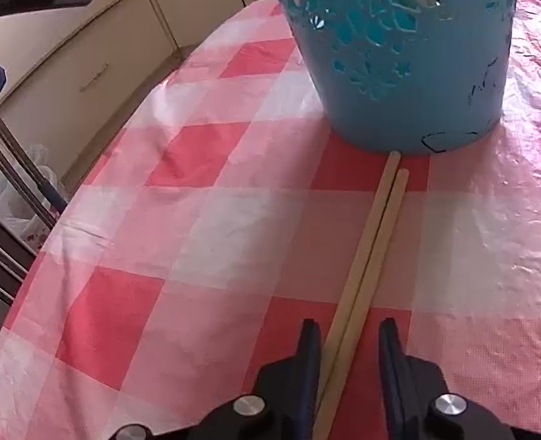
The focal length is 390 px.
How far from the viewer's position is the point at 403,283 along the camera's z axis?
0.436 ft

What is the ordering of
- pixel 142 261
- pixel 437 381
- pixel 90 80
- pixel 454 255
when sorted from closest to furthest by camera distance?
1. pixel 437 381
2. pixel 454 255
3. pixel 142 261
4. pixel 90 80

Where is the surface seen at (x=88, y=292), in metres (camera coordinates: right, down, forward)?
(-0.098, 0.036, 0.187)

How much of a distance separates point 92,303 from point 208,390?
8.7cm

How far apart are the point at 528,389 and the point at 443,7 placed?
132 millimetres

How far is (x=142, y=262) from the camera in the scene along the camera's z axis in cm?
18.7

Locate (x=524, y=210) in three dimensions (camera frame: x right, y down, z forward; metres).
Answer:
(0.101, -0.005, 0.132)

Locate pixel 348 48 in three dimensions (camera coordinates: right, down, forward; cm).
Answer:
(2.8, -6.7, 13.7)

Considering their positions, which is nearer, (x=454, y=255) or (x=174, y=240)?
(x=454, y=255)

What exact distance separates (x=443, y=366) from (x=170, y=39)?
1.565 meters

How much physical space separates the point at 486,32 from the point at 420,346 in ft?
0.399

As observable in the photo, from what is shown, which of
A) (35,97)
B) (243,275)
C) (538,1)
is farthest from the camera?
(35,97)

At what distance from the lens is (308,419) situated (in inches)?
3.08

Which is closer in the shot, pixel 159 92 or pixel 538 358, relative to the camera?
pixel 538 358

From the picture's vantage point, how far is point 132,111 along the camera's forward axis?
132.8 cm

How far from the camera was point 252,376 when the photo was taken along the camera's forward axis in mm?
130

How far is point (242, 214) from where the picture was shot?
0.605 feet

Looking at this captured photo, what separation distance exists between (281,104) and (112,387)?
184mm

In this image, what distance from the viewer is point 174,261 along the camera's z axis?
180mm

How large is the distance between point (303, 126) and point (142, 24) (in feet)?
4.383

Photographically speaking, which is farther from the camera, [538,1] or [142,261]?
[538,1]

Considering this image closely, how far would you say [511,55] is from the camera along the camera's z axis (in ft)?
0.653

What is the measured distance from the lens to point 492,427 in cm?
6.0
